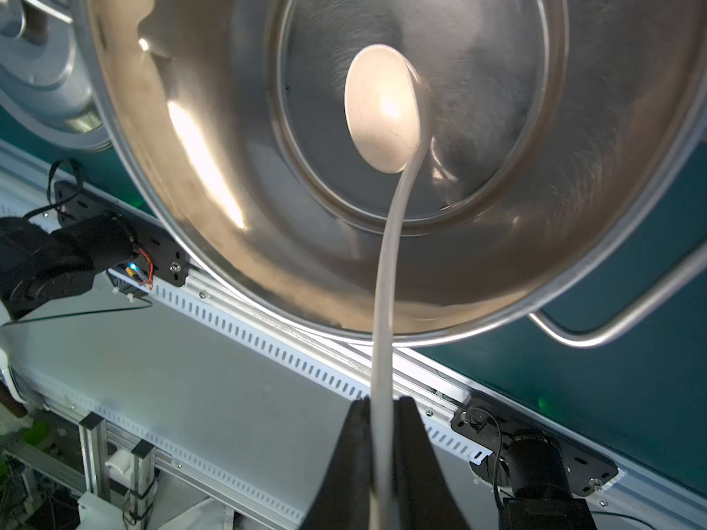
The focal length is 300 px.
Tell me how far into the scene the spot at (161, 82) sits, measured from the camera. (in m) 0.175
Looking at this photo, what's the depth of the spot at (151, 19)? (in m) 0.162
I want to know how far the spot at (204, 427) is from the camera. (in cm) 57.3
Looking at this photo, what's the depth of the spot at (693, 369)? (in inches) 11.4
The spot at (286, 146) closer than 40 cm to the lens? yes
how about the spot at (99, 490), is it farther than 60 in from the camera no
